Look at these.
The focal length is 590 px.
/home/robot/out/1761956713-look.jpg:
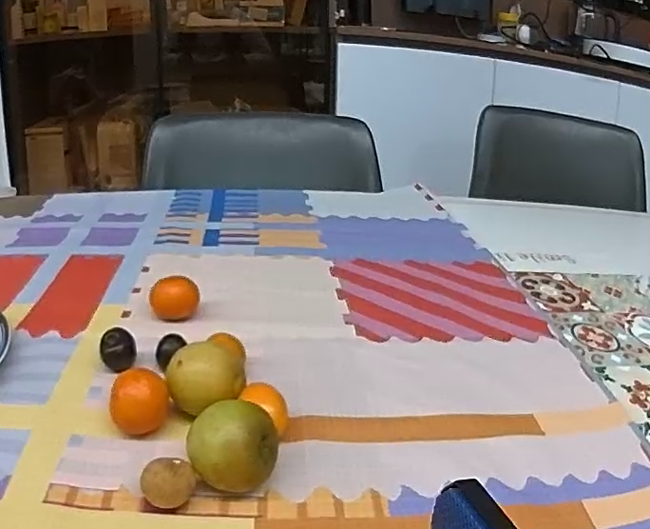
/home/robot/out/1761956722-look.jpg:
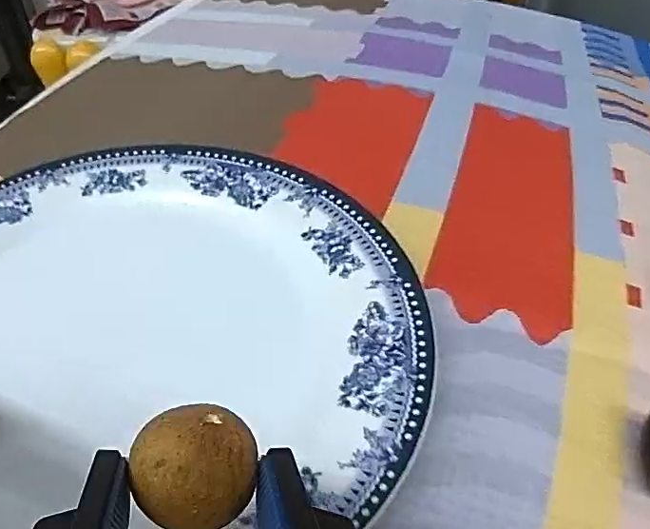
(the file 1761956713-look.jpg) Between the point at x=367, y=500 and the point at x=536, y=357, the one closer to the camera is the point at x=367, y=500.
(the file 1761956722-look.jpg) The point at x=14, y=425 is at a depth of 15.9 centimeters.
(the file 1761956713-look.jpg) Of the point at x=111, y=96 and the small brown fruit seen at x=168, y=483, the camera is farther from the point at x=111, y=96.
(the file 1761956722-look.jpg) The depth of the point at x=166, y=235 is 22.9 centimeters.
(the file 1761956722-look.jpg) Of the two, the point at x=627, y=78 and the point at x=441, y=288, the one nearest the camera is the point at x=441, y=288.
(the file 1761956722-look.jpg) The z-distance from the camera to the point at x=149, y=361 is 18.2 centimeters.
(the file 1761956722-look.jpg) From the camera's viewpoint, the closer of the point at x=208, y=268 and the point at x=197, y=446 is the point at x=197, y=446.
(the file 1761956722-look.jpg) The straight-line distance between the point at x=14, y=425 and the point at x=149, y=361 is 4.9 centimeters.
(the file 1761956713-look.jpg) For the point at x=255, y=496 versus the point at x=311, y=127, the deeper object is the point at x=311, y=127.
